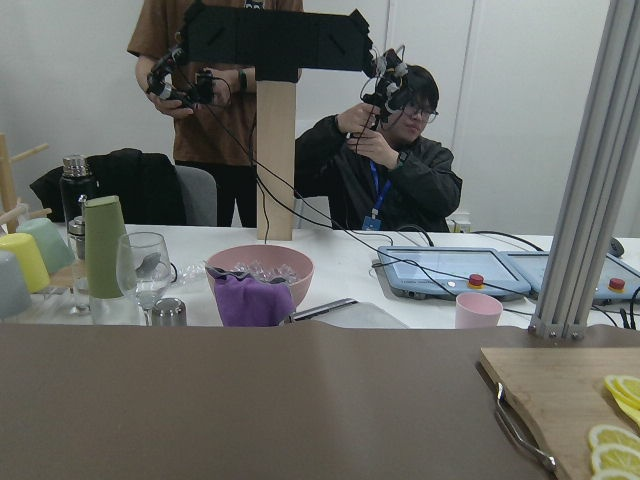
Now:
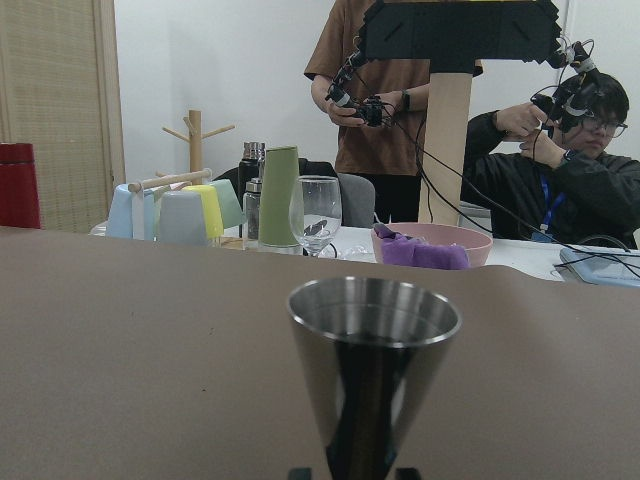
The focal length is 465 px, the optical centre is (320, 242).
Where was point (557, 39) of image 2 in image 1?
[370, 51]
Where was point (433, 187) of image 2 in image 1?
[268, 191]
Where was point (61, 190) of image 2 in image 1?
out of view
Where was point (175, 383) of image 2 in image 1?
out of view
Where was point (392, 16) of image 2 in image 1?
[213, 21]
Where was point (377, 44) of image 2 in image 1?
[200, 49]
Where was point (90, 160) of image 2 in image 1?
out of view
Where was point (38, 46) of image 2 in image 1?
out of view
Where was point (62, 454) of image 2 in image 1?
out of view
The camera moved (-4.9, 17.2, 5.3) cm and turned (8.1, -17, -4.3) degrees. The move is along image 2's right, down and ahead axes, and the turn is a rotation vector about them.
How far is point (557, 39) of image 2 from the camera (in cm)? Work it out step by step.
Same point in image 1: (370, 51)
Lens distortion: small
Without the rotation = (370, 51) rotated by (-8.1, 17, 4.3) degrees = (525, 122)
Disparity in y = 122 − 39 = 83 px
Pixels from centre = 122 − 242 = -120 px
Depth = (focal length × move down − pixels from centre × move ahead) ÷ disparity = (465 × 17.2 − (-120) × 5.3) ÷ 83 = (7998 − (-636)) ÷ 83 = 8634 ÷ 83 = 104.0 cm
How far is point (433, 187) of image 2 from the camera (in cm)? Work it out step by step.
Same point in image 1: (268, 191)
Lens distortion: small
Without the rotation = (268, 191) rotated by (-8.1, 17, 4.3) degrees = (409, 259)
Disparity in y = 259 − 187 = 72 px
Pixels from centre = 259 − 242 = 17 px
Depth = (focal length × move down − pixels from centre × move ahead) ÷ disparity = (465 × 17.2 − 17 × 5.3) ÷ 72 = (7998 − 90.1) ÷ 72 = 7907.9 ÷ 72 = 109.8 cm
